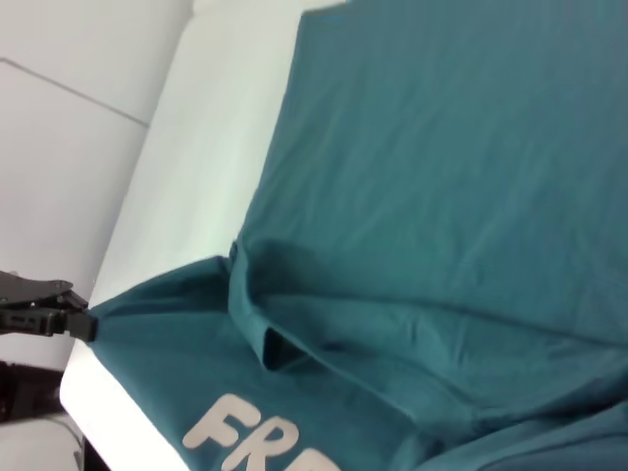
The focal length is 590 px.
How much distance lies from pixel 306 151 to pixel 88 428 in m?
0.465

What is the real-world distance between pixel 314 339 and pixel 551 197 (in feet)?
0.638

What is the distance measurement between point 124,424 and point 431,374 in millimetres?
439

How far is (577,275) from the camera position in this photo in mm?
322

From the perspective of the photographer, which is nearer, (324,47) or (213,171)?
(324,47)

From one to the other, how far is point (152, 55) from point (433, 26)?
1.874 feet

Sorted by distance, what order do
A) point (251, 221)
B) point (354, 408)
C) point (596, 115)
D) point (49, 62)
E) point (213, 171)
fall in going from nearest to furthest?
point (596, 115) < point (354, 408) < point (251, 221) < point (213, 171) < point (49, 62)

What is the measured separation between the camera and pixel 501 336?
34.6cm

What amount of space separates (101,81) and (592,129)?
73.4 cm

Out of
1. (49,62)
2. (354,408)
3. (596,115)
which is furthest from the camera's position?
(49,62)

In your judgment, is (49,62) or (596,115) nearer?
(596,115)

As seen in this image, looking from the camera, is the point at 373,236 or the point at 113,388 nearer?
the point at 373,236

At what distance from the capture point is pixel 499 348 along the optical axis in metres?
0.344

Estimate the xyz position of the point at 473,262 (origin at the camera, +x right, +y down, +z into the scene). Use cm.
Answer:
(9.7, 1.6, 37.5)

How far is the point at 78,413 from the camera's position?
0.781 meters

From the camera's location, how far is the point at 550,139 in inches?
14.12

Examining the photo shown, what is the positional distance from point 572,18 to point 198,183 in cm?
46.2

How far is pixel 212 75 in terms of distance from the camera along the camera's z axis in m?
0.775

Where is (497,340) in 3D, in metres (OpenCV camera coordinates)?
(0.103, 0.060, 0.347)

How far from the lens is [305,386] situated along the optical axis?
42.6 cm

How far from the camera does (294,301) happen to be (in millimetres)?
476

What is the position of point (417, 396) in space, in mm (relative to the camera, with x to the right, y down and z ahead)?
(61, 99, 370)

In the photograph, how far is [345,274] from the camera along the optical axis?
0.460 metres
